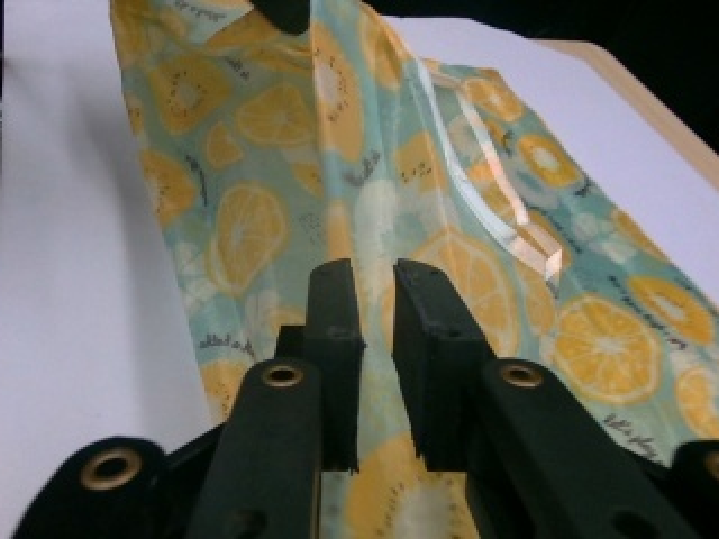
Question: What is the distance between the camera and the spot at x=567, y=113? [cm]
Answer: 42.7 cm

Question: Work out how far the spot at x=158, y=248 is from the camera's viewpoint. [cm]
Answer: 23.9 cm

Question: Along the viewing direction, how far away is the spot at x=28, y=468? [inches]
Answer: 6.8 in

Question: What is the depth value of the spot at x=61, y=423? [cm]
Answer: 18.4 cm

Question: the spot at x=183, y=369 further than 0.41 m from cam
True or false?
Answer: false

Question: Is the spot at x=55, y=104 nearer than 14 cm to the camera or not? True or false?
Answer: false

